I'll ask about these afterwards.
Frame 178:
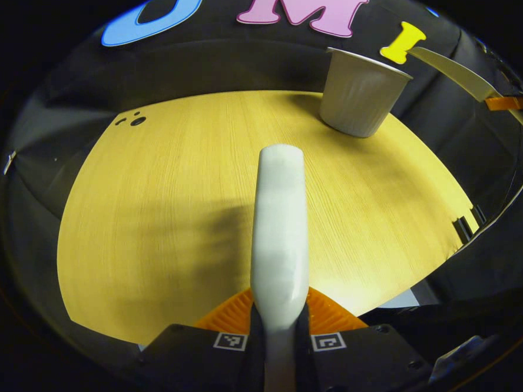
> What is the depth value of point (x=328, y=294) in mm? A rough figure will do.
204 millimetres
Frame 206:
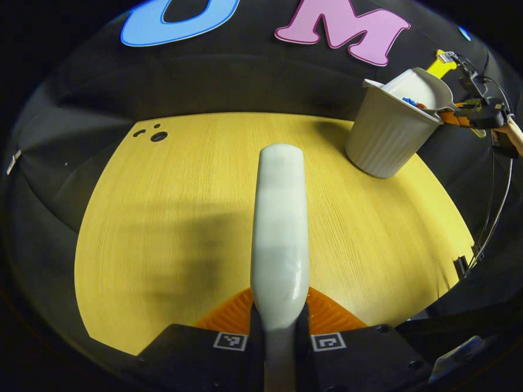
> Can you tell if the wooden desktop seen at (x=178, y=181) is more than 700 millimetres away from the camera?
no
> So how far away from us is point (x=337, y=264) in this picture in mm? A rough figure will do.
290 millimetres
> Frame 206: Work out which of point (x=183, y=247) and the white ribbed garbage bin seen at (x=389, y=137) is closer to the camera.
point (x=183, y=247)
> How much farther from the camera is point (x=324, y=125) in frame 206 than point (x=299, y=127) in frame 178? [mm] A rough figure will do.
164 millimetres
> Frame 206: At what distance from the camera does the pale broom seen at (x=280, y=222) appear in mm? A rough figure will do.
115 millimetres
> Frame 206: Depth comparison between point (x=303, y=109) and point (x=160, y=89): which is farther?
point (x=303, y=109)
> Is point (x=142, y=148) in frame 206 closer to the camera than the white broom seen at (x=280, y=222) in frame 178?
no
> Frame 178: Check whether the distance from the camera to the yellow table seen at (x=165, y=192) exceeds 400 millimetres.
no
